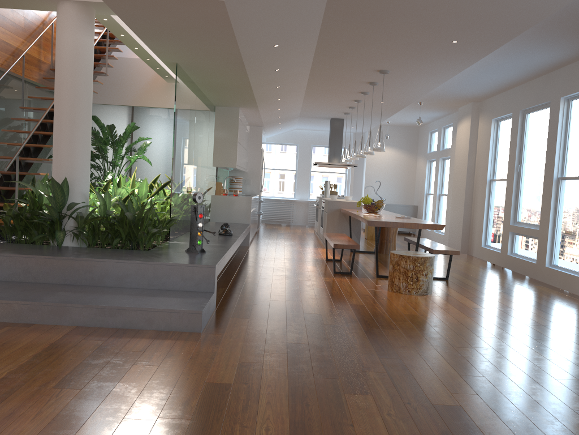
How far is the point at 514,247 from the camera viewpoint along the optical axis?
7.42 m

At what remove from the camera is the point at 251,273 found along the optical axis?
5810mm

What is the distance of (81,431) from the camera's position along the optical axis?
204 cm

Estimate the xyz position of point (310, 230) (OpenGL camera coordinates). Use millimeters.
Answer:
(492, -317, -11955)

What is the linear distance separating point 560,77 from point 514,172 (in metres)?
1.56

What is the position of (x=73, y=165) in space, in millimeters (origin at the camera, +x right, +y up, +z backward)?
(-1981, 475, -4605)

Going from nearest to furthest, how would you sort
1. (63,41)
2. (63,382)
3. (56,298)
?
1. (63,382)
2. (56,298)
3. (63,41)

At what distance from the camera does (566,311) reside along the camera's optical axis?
4800mm

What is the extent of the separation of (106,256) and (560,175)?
5447mm

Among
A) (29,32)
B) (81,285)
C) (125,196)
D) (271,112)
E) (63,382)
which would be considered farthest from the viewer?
(271,112)

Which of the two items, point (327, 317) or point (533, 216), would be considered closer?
point (327, 317)

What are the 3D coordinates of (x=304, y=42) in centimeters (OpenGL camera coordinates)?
(15, 175, -501)

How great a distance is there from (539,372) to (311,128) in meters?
10.4

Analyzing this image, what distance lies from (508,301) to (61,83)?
4.80 m

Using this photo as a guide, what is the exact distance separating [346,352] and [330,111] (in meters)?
7.15

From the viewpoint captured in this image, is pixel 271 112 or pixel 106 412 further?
pixel 271 112

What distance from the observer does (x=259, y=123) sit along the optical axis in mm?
10258

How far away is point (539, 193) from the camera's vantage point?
681 cm

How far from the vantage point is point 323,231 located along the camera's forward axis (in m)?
9.07

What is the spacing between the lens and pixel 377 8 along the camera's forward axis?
4093mm

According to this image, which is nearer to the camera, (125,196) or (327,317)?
(327,317)

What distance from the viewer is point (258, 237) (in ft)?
32.4

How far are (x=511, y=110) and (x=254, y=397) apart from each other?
22.1 feet
